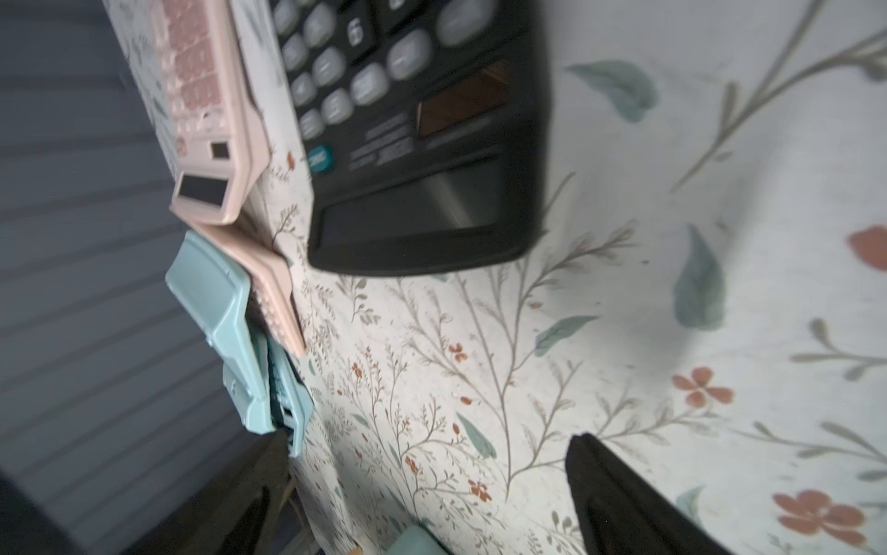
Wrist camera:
Judging sizes from this photo as if everything were the same distance away, would you overestimate or underestimate the size of the pink calculator seen at (220, 132) relative to the black calculator seen at (420, 79)? Answer: Underestimate.
Taking horizontal pixel position as a number rising toward the right, does the pink calculator seen at (220, 132) score higher than the black calculator seen at (420, 79)? Answer: No.
Asked which side of the pink calculator seen at (220, 132) the black calculator seen at (420, 79) is on, which answer would be the truth, left or right? Answer: Right.
Someone says the pink calculator seen at (220, 132) is nearer to the camera than the black calculator seen at (420, 79). Are they right? Answer: No.
